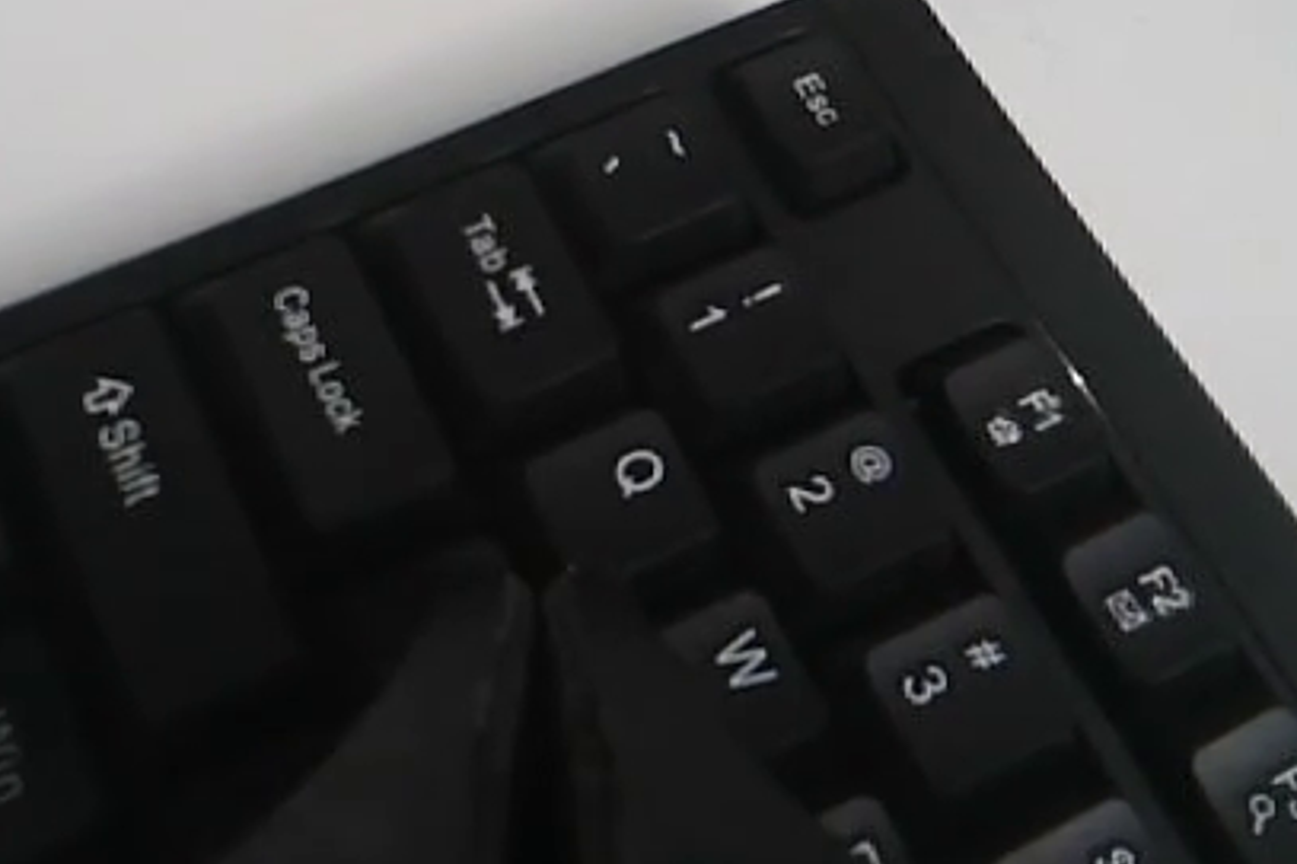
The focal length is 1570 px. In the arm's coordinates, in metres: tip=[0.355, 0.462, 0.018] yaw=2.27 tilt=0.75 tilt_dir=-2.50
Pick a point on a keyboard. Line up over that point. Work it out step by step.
Keyboard: pixel (740, 326)
Where the gripper would land: (505, 809)
Offset right in the picture ≈ 0.020 m
Offset up in the picture ≈ 0.043 m
Picture right, in the arm's axes = (cos(yaw), sin(yaw)) = (cos(2.27), sin(2.27)) = (-0.644, 0.765)
Picture up, in the arm's axes = (-sin(yaw), cos(yaw)) = (-0.765, -0.644)
Move = offset right * picture right + offset up * picture up = 0.020 * (-0.644, 0.765) + 0.043 * (-0.765, -0.644) = (-0.046, -0.012) m
Goal = tip + move = (0.355, 0.462) + (-0.046, -0.012) = (0.309, 0.450) m
Length of the move = sqrt((-0.046)^2 + (-0.012)^2) = 0.048 m
Already lined up (within 0.02 m)? 0.048 >= 0.02, so no
